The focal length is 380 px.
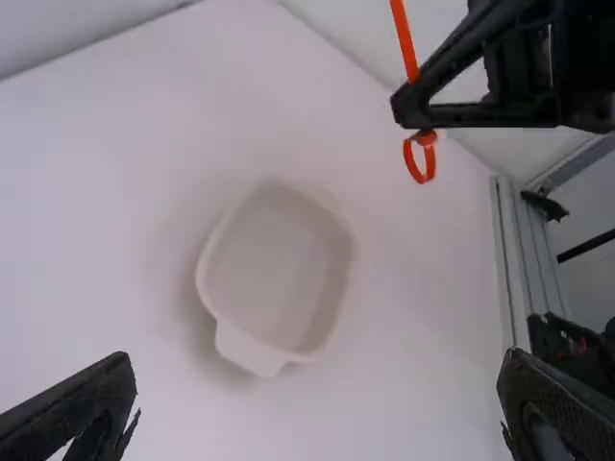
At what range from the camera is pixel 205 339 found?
0.32 meters

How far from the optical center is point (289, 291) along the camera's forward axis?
15.36 inches

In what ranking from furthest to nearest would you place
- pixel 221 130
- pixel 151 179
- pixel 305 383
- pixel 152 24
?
pixel 152 24 > pixel 221 130 > pixel 151 179 > pixel 305 383

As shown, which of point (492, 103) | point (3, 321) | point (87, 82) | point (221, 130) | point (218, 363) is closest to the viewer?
point (492, 103)

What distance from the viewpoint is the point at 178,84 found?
48.1 cm

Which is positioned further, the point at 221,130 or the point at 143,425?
the point at 221,130

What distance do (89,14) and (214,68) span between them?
15.9cm

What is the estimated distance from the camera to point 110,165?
14.35 inches

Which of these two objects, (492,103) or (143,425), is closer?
(492,103)

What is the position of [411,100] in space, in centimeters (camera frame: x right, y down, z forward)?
(4.7, -6.5, 18.3)

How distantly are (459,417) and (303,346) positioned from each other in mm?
212

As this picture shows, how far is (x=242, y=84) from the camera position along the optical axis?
554 millimetres

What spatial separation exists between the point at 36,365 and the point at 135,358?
62 millimetres

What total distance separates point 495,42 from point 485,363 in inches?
17.23

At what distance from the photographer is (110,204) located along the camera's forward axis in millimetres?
342

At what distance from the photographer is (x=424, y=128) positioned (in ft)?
0.62

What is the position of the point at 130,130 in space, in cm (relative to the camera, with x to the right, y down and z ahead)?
(-20.0, -11.2, 40.1)

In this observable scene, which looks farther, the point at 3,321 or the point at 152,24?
the point at 152,24

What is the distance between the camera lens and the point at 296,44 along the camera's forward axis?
0.72 meters

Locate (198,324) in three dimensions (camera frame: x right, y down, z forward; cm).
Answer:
(-10.2, 7.8, 32.4)

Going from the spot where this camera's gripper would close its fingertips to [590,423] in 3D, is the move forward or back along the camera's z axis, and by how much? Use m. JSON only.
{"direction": "back", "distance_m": 0.031}

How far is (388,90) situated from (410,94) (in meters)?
0.71

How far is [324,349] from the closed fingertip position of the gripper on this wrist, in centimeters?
24.1

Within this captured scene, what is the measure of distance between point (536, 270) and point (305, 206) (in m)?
0.45

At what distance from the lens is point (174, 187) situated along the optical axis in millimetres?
389

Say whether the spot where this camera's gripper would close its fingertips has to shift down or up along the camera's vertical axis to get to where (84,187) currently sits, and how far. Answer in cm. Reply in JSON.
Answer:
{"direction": "up", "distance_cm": 7.7}

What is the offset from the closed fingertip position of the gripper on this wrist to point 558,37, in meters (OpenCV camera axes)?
(0.108, -0.122, 0.071)
